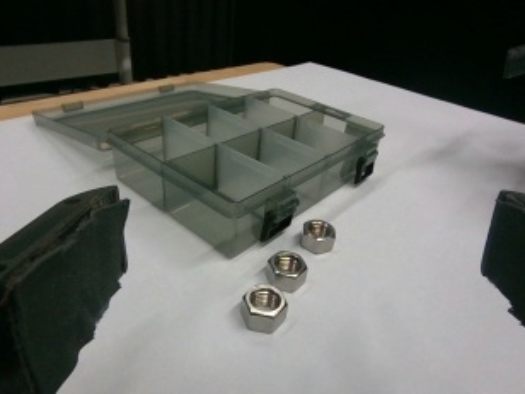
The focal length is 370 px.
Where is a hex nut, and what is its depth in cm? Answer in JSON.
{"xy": [263, 307], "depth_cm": 18.5}
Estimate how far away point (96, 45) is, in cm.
167.4
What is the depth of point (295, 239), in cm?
24.9
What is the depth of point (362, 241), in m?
0.256
